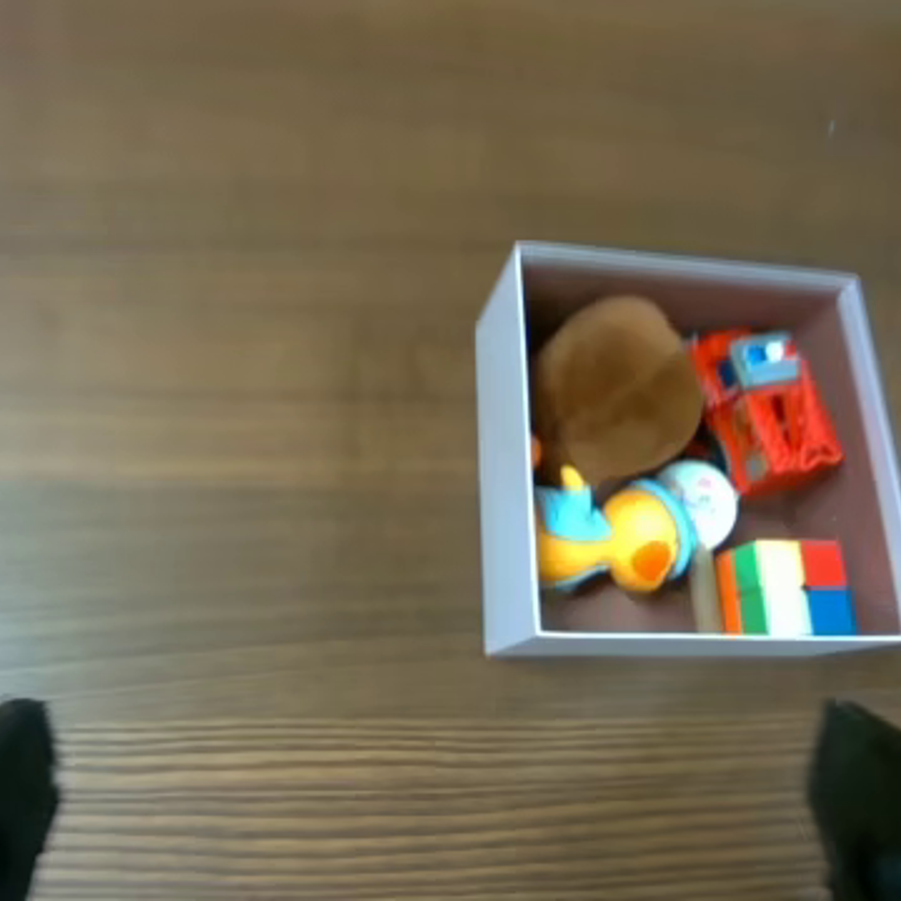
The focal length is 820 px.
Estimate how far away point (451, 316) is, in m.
0.485
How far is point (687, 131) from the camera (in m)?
0.565
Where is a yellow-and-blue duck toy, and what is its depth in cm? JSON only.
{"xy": [626, 539], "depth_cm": 41.1}
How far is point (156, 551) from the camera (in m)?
0.412
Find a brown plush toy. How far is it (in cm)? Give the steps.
Position in the image: (616, 389)
Edge pixels: (579, 311), (643, 469)
Size in pixels = √((643 − 579)² + (469 − 311)²) = 170 px
True size ≈ 8.8 cm
Distance = focal length × true size ÷ size in pixels = 820 × 8.8 ÷ 170 = 42.4 cm
